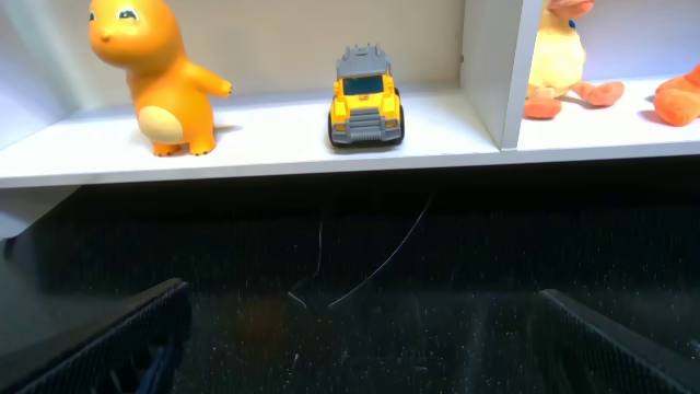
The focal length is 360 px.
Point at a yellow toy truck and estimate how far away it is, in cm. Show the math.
Location: (365, 116)
Opposite edges: (334, 97), (398, 93)
Apparent size = √((398 − 334)² + (97 − 93)²) = 64 px
True size ≈ 5.2 cm
Depth = focal length × true size ÷ apparent size = 360 × 5.2 ÷ 64 = 29.2 cm
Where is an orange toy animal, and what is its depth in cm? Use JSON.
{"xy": [137, 44], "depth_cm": 26.5}
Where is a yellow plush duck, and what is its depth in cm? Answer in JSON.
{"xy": [560, 54], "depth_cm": 31.6}
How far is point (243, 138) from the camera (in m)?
0.356
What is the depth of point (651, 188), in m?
0.368
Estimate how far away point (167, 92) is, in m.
0.301
